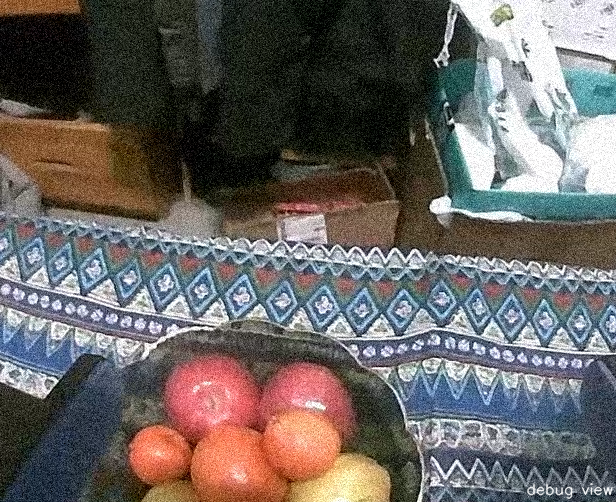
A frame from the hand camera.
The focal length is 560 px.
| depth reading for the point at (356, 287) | 0.495m |
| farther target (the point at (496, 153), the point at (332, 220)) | the point at (332, 220) |
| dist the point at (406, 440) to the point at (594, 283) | 0.259m |
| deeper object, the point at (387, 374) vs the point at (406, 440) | the point at (387, 374) |
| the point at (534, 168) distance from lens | 0.659m |
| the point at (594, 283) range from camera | 0.482m |
